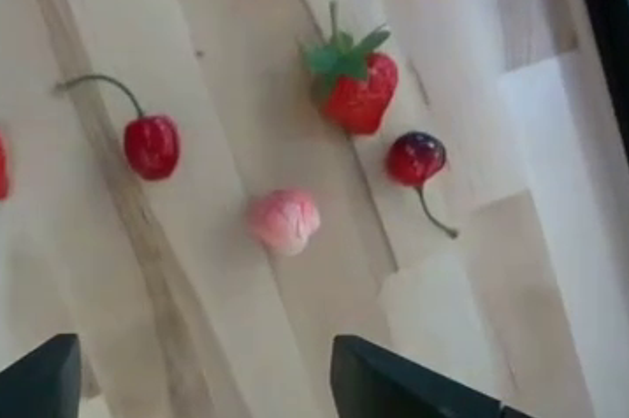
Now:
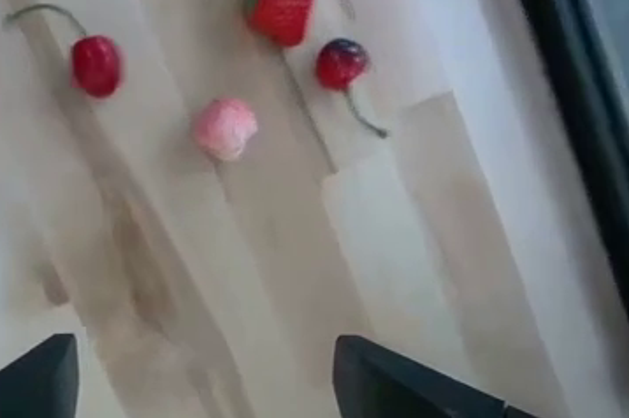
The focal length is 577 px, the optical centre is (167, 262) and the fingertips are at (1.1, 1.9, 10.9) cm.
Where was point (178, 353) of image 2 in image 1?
out of view
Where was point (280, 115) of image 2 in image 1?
[344, 206]
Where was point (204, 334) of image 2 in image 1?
out of view
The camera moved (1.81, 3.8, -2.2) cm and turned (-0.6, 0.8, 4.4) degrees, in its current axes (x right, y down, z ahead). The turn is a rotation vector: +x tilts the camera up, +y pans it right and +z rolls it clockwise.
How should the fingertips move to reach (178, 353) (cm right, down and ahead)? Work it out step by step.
In image 1: out of view, so can't triangulate
Estimated depth: about 27.9 cm
Right of the camera = (x - centre x) * depth / focal length = (178 - 167) * 27.9 / 577 = 0.5 cm
Down from the camera = (y - centre y) * depth / focal length = (353 - 262) * 27.9 / 577 = 4.4 cm
From the fingertips = (right, down, depth) - fingertips = (0.5, 4.4, 27.9) - (1.1, 1.9, 10.9) = (-0.6, 2.5, 17.0) cm
Between the fingers? no
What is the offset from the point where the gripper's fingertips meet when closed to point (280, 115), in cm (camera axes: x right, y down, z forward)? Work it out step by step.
In image 1: (344, 206)
Lens distortion: small
Without the rotation = (344, 206) rotated by (0.6, -0.8, -4.4) degrees = (330, 187)
Parallax in y = 187 - 115 = 72 px
Pixels from centre = 187 - 262 = -75 px
Depth = (focal length * move down - pixels from centre * move ahead) / parallax = (577 * 3.8 - (-75) * (-2.2)) / 72 = (2192.6 - 165) / 72 = 2027.6 / 72 = 28.2 cm
Right of the camera = (x - centre x) * depth / focal length = (280 - 167) * 28.2 / 577 = 5.5 cm
Down from the camera = (y - centre y) * depth / focal length = (115 - 262) * 28.2 / 577 = -7.2 cm
From the fingertips = (right, down, depth) - fingertips = (5.5, -7.2, 28.2) - (1.1, 1.9, 10.9) = (4.4, -9.1, 17.3) cm
Between the fingers? no
